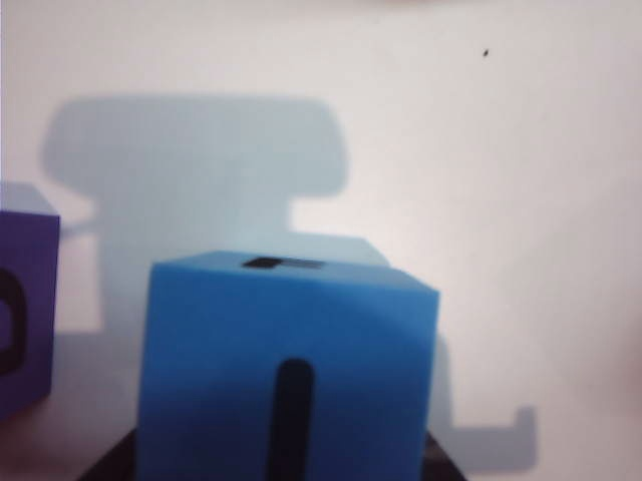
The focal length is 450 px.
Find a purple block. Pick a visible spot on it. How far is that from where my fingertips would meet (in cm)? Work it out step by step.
Where the fingertips would meet: pixel (285, 424), depth ≈ 9.5 cm
Purple block: pixel (30, 224), depth ≈ 11.5 cm
Ahead = object depth − fingertip depth = 11.5 − 9.5 = 2.0 cm
Right of the fingertips ≈ -6.6 cm
Down from the fingertips ≈ -4.2 cm
Straight-line distance = √(ahead² + right² + down²) = √(2.0² + (-6.6)² + (-4.2)²) = 8.1 cm
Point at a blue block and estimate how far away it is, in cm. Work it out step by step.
Position in the image: (288, 366)
Opposite edges: (144, 362), (429, 387)
Span in the image = √((429 − 144)² + (387 − 362)²) = 286 px
Real span ≈ 5.1 cm
Depth = focal length × real span ÷ span in the image = 450 × 5.1 ÷ 286 = 8.0 cm
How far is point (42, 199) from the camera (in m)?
0.127
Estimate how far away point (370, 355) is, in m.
0.082
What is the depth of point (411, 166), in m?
0.133
